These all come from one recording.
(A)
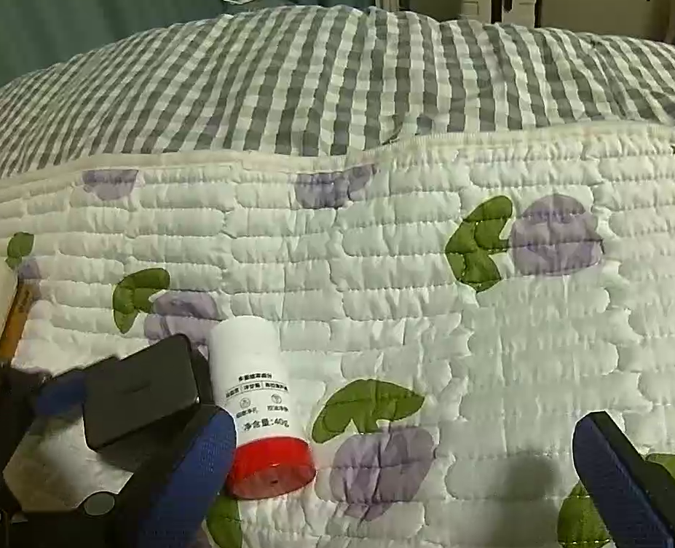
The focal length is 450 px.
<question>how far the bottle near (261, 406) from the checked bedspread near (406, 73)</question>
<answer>23.0 centimeters</answer>
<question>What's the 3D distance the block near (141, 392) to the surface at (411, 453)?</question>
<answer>12.2 centimeters</answer>
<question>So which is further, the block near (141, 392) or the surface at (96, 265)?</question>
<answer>the surface at (96, 265)</answer>
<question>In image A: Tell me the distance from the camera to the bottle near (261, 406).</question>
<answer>17.6 centimeters</answer>
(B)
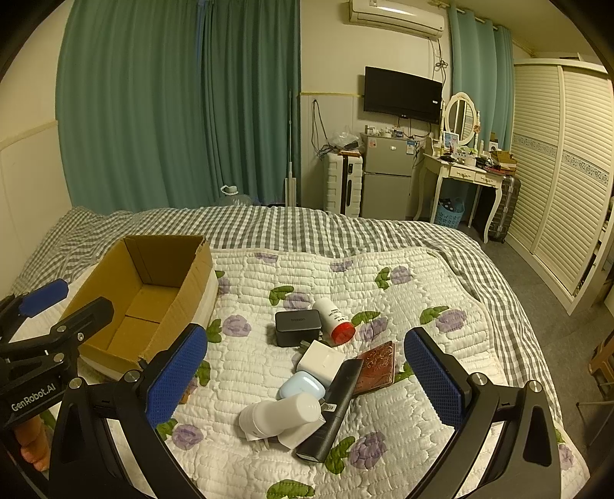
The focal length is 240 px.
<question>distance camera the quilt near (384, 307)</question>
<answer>36.6 centimeters</answer>
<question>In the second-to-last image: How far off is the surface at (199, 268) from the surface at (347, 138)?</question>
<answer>11.0 centimeters</answer>
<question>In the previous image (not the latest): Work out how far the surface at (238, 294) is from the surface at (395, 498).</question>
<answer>13.1 centimeters</answer>
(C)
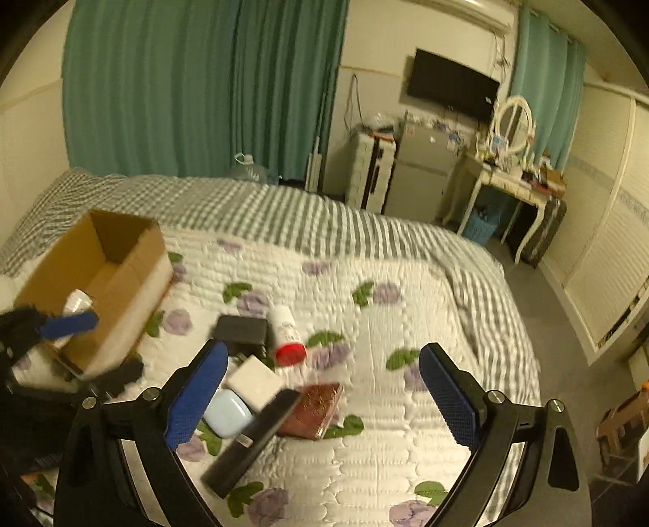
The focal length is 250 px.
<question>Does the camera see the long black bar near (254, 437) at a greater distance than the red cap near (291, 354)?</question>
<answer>no</answer>
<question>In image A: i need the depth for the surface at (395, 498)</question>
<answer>15.1 centimeters</answer>
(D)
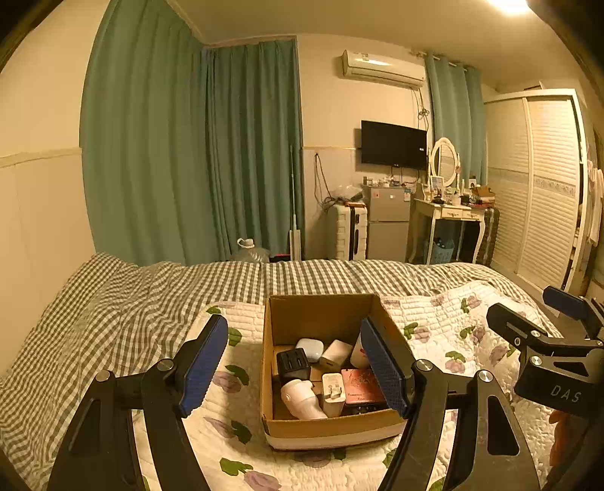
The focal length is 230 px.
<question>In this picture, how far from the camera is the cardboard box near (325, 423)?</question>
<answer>18.7 centimeters</answer>
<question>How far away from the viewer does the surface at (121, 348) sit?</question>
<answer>32.7 centimeters</answer>
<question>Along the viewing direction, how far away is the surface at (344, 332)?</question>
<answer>40.7 centimeters</answer>
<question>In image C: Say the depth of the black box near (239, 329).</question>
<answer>29.0 centimeters</answer>
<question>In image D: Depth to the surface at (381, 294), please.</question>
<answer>50.2 centimeters</answer>
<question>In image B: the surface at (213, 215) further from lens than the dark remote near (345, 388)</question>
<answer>yes</answer>
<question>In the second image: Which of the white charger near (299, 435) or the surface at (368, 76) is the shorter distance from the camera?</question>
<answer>the white charger near (299, 435)</answer>
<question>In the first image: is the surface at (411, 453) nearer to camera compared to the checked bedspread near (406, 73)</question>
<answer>yes</answer>
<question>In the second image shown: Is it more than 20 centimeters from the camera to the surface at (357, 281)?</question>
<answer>yes</answer>
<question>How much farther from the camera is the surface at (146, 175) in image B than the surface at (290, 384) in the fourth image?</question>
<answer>92.9 centimeters</answer>
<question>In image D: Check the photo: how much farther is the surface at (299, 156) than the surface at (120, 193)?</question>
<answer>117.7 centimeters</answer>
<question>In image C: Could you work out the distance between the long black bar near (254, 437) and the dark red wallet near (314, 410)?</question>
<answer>7.1 centimeters</answer>
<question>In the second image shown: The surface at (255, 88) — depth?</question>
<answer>173.1 centimeters</answer>
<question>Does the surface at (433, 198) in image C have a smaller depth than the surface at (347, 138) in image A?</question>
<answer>no</answer>
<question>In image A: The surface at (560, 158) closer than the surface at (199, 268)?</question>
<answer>yes</answer>
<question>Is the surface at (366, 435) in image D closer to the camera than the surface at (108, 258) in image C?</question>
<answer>yes</answer>
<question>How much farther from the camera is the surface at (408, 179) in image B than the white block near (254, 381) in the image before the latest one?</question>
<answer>149.1 centimeters</answer>
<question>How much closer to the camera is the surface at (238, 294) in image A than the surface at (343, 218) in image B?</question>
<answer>35.9 centimeters</answer>
